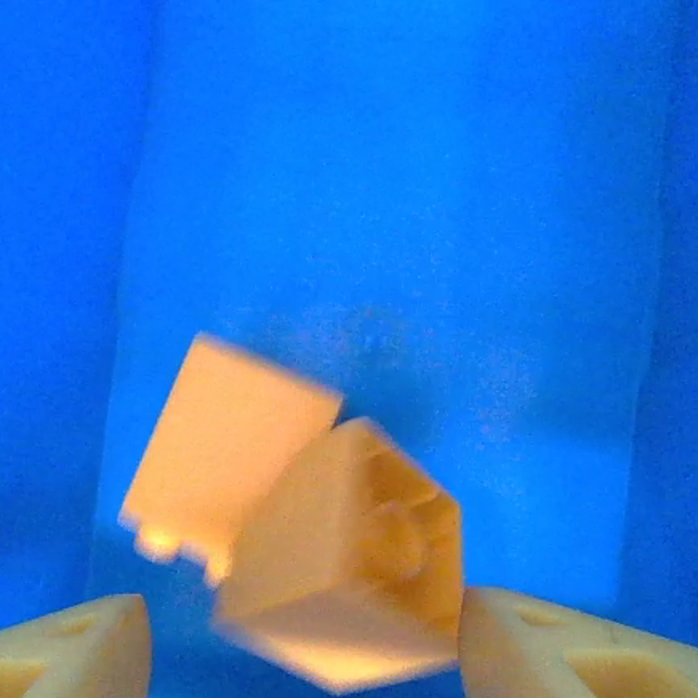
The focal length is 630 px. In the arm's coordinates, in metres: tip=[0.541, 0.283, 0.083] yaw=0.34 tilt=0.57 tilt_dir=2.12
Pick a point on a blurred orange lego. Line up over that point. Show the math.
Blurred orange lego: at (344, 561)
Going straight down, the gripper lands at: (305, 621)
Offset right in the image ≈ 0.007 m
Offset up in the image ≈ 0.010 m
Image right, in the arm's axes = (cos(yaw), sin(yaw)) = (cos(0.34), sin(0.34)) = (0.943, 0.333)
Image up, in the arm's axes = (-sin(yaw), cos(yaw)) = (-0.333, 0.943)
Move = offset right × image right + offset up × image up = 0.007 × (0.943, 0.333) + 0.010 × (-0.333, 0.943) = (0.003, 0.012) m
Goal = tip + move = (0.541, 0.283) + (0.003, 0.012) = (0.544, 0.295) m
Distance to move = √(0.003² + 0.012²) = 0.012 m
Lined up to begin with (within 0.02 m)? 0.012 < 0.02, so yes
